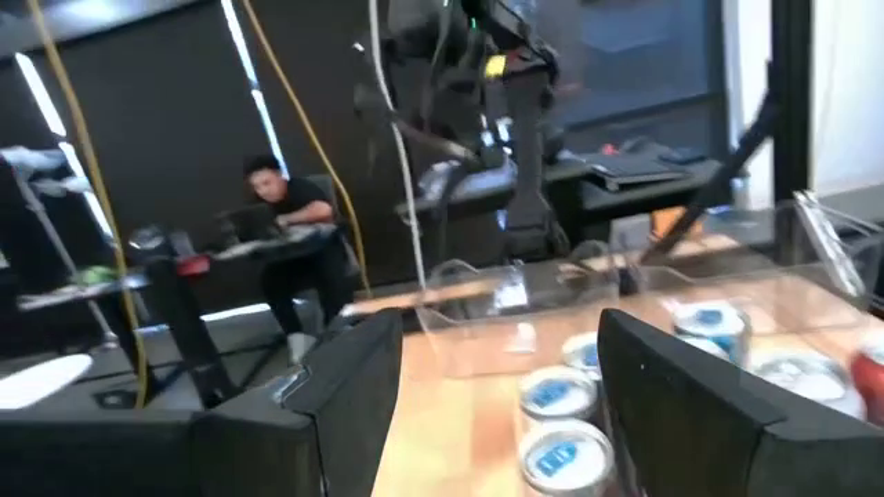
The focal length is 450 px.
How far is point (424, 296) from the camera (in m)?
0.834
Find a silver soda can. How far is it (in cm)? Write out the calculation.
Location: (710, 319)
Endpoints: (678, 307), (748, 341)
Span in pixels = √((748 − 678)² + (341 − 307)²) = 78 px
Real span ≈ 5.6 cm
Distance from the camera = focal length × real span ÷ span in pixels = 450 × 5.6 ÷ 78 = 32.3 cm
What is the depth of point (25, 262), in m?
3.444
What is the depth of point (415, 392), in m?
0.579
